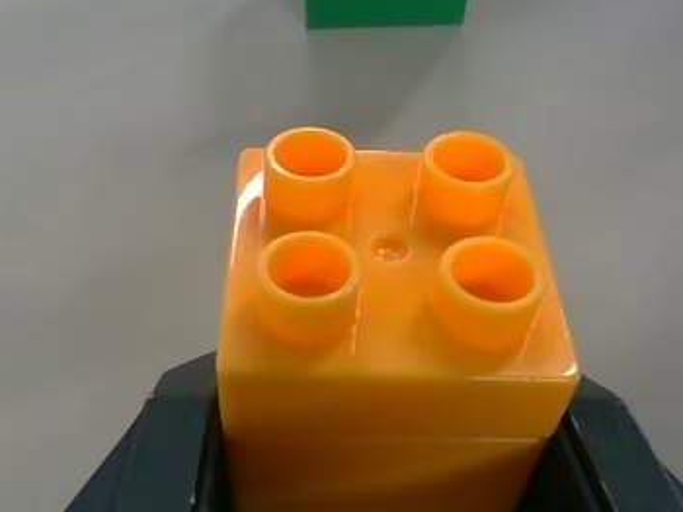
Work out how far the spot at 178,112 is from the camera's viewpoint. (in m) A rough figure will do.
0.15 metres

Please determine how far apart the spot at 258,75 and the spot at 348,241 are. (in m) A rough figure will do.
0.09 metres

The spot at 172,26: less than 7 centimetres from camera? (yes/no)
no

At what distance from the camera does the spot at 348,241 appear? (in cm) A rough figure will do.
8 centimetres

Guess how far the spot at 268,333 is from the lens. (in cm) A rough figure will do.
7 centimetres

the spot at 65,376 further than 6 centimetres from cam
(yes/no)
yes

